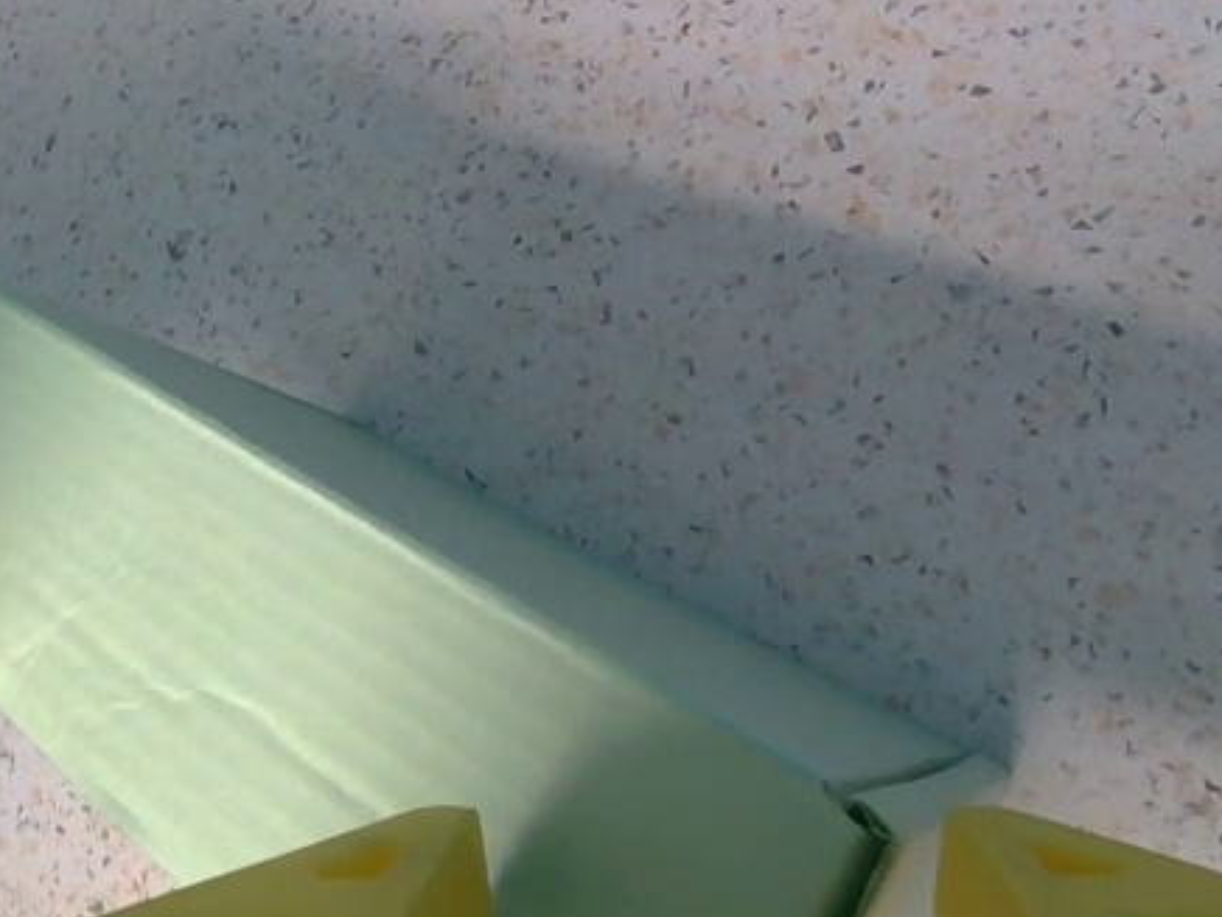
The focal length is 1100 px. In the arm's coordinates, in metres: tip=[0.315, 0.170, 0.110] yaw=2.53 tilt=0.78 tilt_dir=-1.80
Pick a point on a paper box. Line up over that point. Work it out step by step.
Paper box: at (270, 637)
Spot straight below the gripper: (709, 862)
Gap right in the picture ≈ -0.047 m
Gap up in the picture ≈ 0.021 m
Picture right, in the arm's axes = (cos(yaw), sin(yaw)) = (cos(2.53), sin(2.53)) = (-0.819, 0.574)
Picture up, in the arm's axes = (-sin(yaw), cos(yaw)) = (-0.574, -0.819)
Move = gap right · picture right + gap up · picture up = -0.047 · (-0.819, 0.574) + 0.021 · (-0.574, -0.819) = (0.026, -0.044) m
Target = tip + move = (0.315, 0.170) + (0.026, -0.044) = (0.341, 0.126) m
Length of the move = √(0.026² + (-0.044)²) = 0.051 m
Lined up before moving (within 0.02 m)? 0.051 ≥ 0.02, so no
